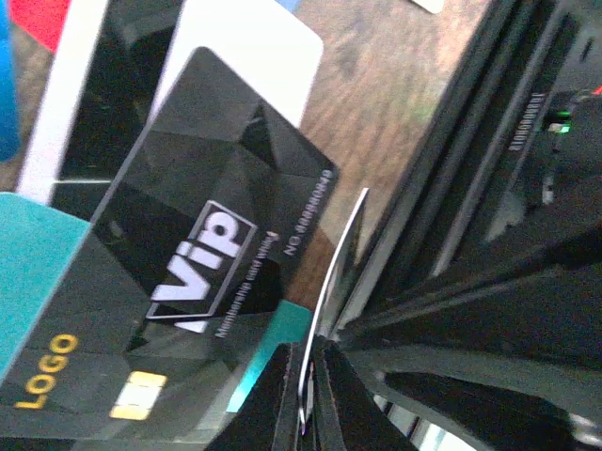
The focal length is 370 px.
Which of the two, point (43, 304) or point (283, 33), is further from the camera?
point (283, 33)

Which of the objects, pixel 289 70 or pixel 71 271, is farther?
pixel 289 70

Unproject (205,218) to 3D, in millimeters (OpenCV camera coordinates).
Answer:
(-23, -2, 86)

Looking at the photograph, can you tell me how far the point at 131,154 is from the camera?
0.073 m

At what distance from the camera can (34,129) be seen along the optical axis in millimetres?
63

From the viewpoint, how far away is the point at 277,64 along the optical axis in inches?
3.57

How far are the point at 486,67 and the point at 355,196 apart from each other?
0.396ft

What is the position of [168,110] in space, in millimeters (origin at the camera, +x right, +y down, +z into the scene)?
(-28, -25, 76)

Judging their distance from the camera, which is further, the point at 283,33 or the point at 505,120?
the point at 505,120

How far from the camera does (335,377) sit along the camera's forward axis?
7.1cm

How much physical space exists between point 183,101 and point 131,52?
0.013 m

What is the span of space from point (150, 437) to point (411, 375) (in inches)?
2.71

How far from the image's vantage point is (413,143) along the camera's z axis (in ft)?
0.436

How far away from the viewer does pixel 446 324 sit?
7.6 centimetres

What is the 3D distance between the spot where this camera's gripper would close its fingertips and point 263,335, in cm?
1.6

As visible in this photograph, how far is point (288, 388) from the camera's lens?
68mm

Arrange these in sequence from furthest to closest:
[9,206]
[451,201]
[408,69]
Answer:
[451,201] → [408,69] → [9,206]

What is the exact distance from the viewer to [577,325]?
0.052m

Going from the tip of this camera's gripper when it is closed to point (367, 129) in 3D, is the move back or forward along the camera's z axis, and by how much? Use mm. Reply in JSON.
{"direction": "forward", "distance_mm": 22}

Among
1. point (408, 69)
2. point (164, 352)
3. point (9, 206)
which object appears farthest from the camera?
point (408, 69)

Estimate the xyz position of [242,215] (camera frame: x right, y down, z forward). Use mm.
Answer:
(-16, -3, 92)

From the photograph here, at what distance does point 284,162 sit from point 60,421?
76 mm

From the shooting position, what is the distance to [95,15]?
65mm

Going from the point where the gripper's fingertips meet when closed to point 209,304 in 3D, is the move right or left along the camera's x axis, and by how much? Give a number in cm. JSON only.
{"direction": "left", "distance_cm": 2.4}

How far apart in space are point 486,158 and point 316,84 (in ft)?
0.354

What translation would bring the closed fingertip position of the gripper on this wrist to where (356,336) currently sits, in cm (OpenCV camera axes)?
(1.4, -0.3, 1.2)

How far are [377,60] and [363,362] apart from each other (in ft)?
0.293
